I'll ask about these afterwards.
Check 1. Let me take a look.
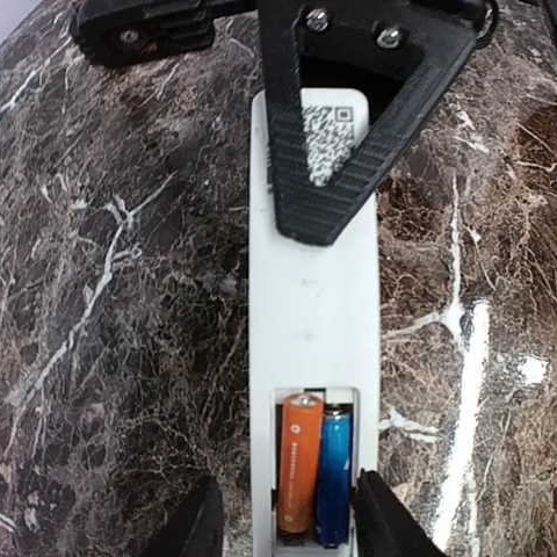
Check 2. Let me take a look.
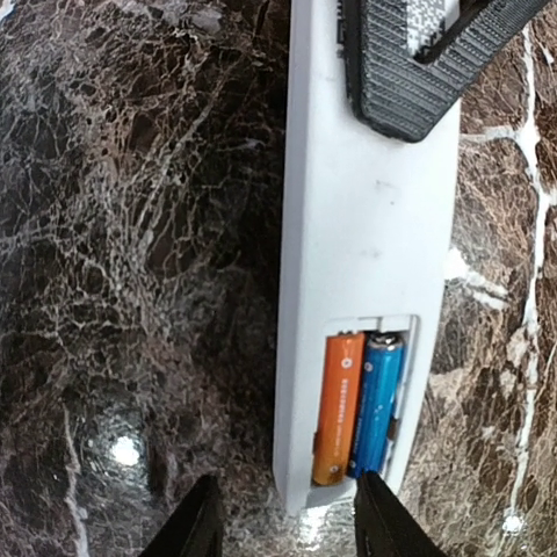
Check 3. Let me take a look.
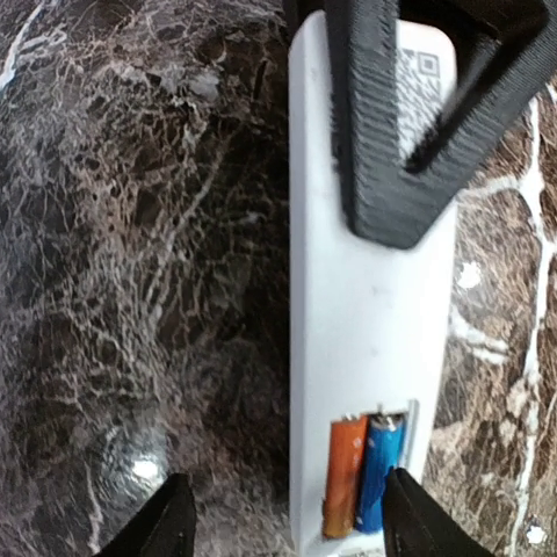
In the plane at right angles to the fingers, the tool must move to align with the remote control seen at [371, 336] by 2 centimeters right and 4 centimeters up.
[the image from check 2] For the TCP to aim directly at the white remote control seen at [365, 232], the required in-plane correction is 1 centimeter right and 6 centimeters up.
